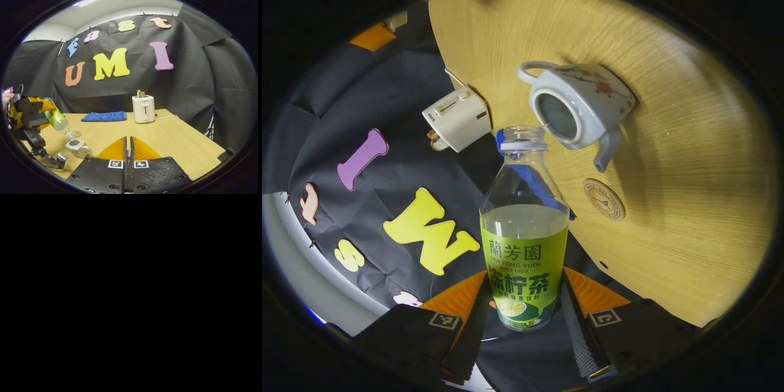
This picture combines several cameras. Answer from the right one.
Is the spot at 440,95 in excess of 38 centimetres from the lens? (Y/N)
Y
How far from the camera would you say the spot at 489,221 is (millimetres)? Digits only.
98
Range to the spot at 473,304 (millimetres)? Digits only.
82
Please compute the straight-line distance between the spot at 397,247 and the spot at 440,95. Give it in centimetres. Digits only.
72.2
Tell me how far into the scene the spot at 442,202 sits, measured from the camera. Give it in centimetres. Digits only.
56.0
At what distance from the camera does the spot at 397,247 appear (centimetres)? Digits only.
55.7
